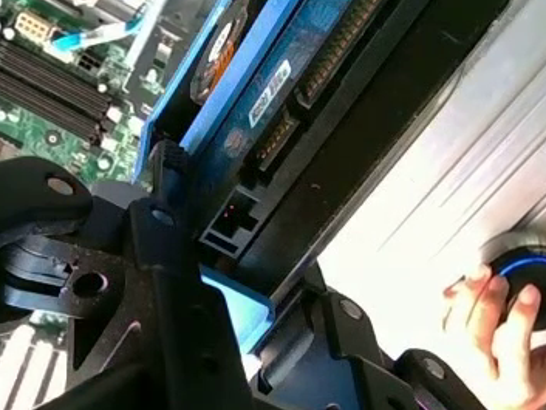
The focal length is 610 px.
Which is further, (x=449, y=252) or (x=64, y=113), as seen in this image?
(x=449, y=252)

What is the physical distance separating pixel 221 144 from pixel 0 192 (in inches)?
2.32

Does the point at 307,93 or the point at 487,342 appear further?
the point at 487,342

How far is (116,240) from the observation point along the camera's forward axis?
0.109 m

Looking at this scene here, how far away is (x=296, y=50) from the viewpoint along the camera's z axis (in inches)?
4.98

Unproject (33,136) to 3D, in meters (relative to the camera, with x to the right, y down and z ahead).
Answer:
(-0.166, -0.048, 0.412)

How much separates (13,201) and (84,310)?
0.025 m

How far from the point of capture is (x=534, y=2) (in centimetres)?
41.7

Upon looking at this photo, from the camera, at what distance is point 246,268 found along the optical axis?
5.30 inches

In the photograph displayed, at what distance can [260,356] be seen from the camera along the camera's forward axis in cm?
13.3

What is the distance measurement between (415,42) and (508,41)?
13.58 inches

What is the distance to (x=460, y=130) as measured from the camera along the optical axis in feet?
1.494

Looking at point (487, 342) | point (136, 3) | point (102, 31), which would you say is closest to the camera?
point (102, 31)

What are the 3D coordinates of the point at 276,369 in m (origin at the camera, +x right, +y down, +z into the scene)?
(0.001, 0.034, 0.126)

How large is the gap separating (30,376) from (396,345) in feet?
1.018

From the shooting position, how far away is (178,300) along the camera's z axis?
90 millimetres

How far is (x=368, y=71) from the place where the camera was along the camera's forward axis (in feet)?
0.388

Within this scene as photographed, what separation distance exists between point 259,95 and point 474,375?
0.426m

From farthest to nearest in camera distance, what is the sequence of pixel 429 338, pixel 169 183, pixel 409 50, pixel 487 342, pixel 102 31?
pixel 429 338
pixel 487 342
pixel 102 31
pixel 169 183
pixel 409 50

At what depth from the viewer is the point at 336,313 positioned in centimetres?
12.4

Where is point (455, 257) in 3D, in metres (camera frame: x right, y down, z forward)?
(0.143, 0.042, 0.506)

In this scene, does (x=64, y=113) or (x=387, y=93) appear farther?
(x=64, y=113)
